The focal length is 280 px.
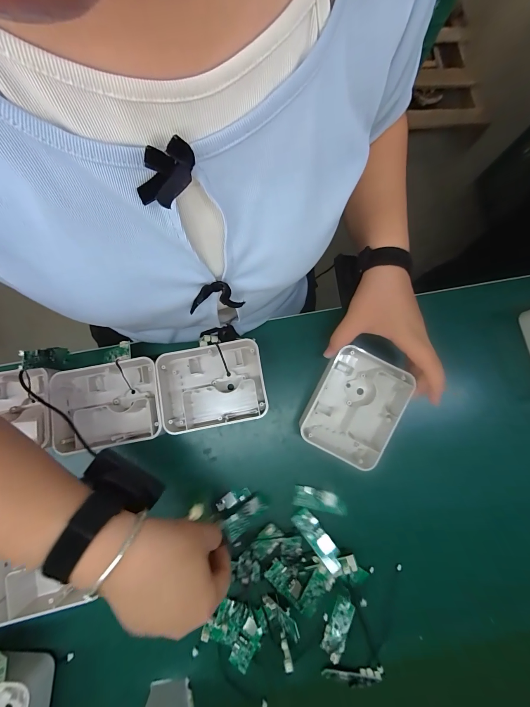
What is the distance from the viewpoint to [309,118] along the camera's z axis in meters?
0.184

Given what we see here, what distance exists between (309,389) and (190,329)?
0.177 meters

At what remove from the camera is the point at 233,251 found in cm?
22.8

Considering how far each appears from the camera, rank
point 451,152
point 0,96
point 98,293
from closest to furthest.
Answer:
point 0,96 < point 98,293 < point 451,152

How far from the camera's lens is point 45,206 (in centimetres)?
17.2

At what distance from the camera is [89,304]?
23.7cm

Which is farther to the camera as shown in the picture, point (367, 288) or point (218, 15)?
point (367, 288)

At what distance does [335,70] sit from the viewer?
0.172m

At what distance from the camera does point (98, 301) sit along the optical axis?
238 millimetres

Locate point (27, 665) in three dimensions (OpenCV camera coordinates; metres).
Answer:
(-0.257, 0.336, 0.307)

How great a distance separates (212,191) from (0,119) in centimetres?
10.8

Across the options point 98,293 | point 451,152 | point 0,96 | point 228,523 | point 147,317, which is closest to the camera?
point 0,96

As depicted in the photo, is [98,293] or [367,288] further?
[367,288]

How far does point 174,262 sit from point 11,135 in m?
0.107

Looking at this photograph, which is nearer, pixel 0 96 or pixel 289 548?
pixel 0 96

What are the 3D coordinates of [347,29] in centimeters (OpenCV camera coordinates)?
(4.6, -18.3, 16.1)

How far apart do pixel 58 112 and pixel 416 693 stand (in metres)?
0.814

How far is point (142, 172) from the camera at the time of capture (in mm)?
171

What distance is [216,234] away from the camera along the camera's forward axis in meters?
0.222

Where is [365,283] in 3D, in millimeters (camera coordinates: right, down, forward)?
(116, -80, 326)

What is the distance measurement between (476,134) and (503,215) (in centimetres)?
38.8

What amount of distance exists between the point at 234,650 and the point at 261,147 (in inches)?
19.58

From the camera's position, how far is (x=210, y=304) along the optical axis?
270 mm
